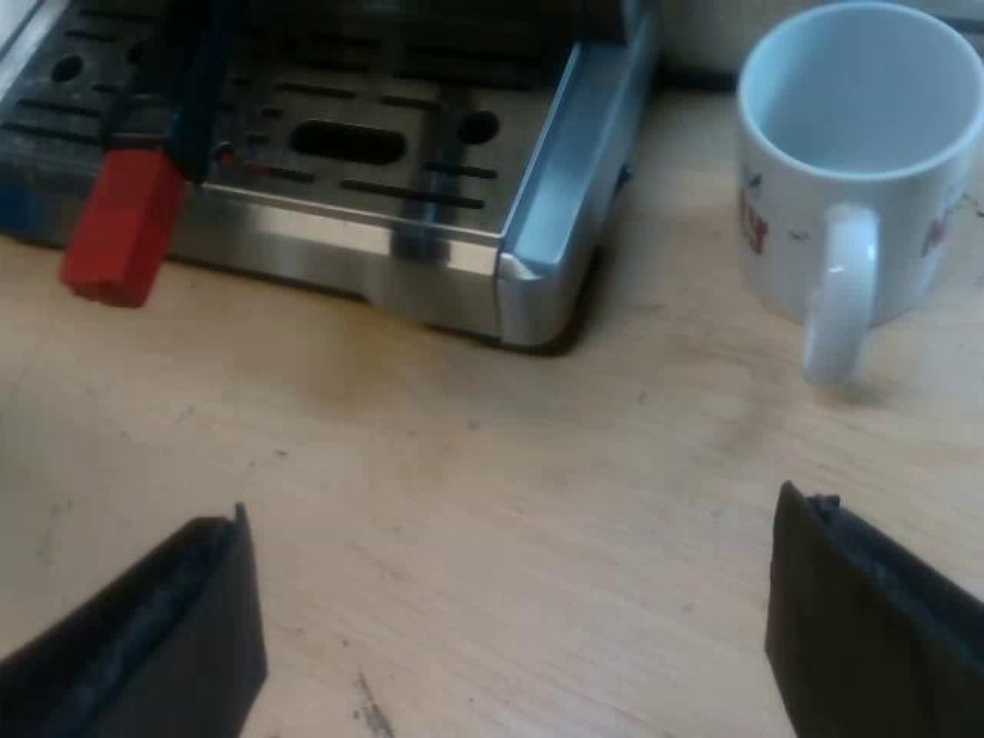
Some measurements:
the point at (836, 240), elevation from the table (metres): 0.083
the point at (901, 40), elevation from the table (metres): 0.086
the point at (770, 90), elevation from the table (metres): 0.081
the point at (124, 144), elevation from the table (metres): 0.156
